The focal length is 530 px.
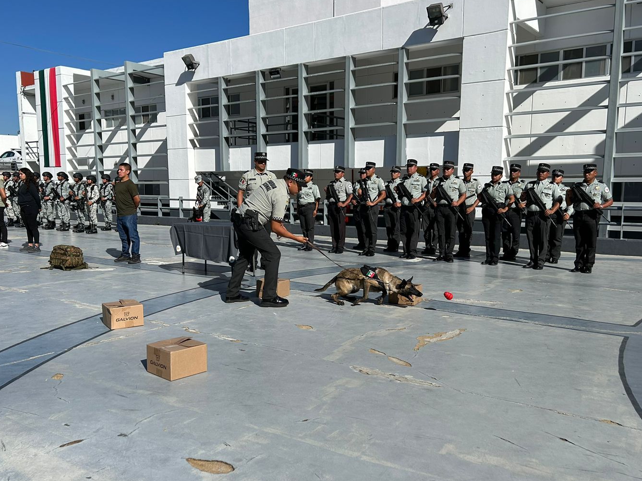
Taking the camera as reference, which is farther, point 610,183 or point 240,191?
point 610,183

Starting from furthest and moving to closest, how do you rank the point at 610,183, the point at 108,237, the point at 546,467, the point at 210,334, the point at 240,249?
the point at 108,237 → the point at 610,183 → the point at 240,249 → the point at 210,334 → the point at 546,467

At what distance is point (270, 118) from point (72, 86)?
38.3 ft

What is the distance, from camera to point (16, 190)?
19490 mm

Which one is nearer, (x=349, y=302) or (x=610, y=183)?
(x=349, y=302)

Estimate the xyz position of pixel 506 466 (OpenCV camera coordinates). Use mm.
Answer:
(1041, 1271, 2968)

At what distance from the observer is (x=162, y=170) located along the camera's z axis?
2502 cm

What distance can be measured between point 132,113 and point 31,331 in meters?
19.7

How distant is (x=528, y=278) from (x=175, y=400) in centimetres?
713

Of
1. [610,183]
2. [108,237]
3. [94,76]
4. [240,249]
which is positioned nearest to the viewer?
[240,249]

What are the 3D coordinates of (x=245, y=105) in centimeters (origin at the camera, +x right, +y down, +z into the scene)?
(-333, -593, 2337)

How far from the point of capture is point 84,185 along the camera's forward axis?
1717cm

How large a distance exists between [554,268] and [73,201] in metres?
15.1

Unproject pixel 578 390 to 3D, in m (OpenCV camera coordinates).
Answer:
(1.99, 1.16, 4.12)

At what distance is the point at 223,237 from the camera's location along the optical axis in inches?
328

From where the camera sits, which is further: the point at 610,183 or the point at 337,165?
the point at 337,165

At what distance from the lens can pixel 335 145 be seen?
1829 centimetres

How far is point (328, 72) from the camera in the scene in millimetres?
16789

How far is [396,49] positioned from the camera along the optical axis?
644 inches

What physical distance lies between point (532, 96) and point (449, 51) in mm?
2967

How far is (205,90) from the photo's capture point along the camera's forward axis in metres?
21.5

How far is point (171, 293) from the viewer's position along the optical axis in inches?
302

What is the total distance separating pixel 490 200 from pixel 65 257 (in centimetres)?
835
